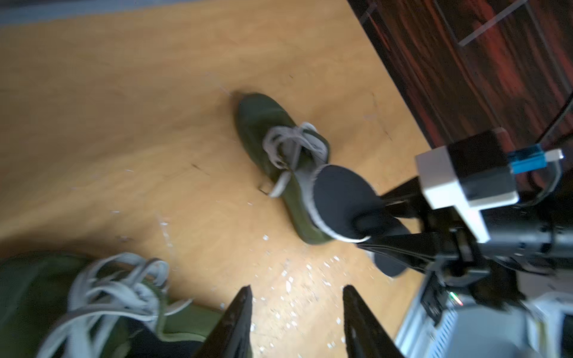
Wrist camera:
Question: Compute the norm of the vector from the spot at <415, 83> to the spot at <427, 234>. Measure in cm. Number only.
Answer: 56.7

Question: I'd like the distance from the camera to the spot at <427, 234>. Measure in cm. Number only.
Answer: 18.9

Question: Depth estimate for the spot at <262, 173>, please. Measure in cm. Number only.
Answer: 34.6

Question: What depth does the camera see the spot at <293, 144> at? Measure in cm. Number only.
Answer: 27.5

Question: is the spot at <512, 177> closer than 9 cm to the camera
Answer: no

